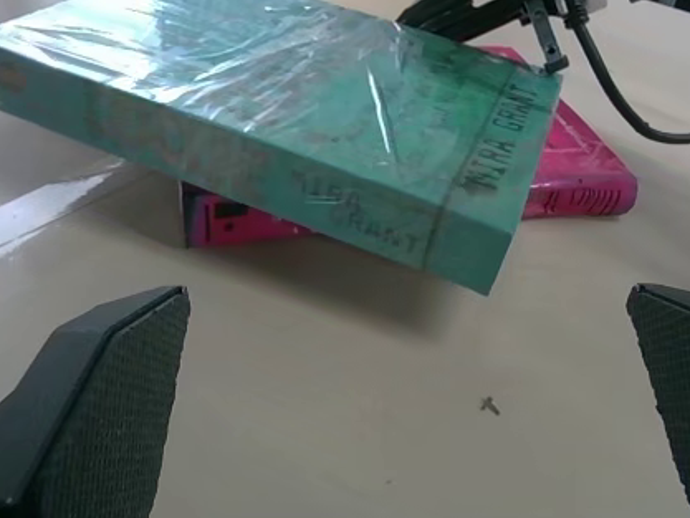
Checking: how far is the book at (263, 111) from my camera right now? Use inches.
9.6 inches.
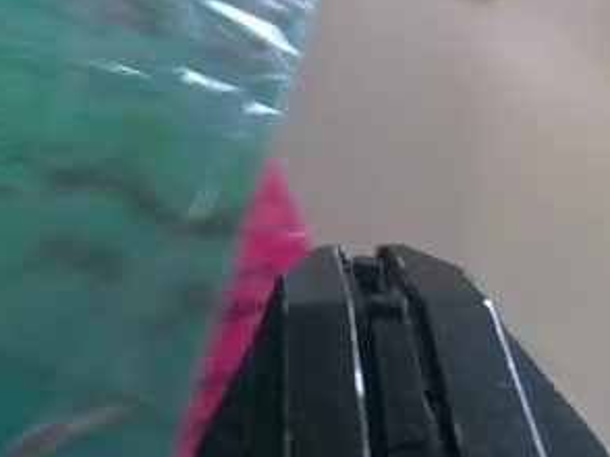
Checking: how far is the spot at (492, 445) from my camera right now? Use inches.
2.5 inches.
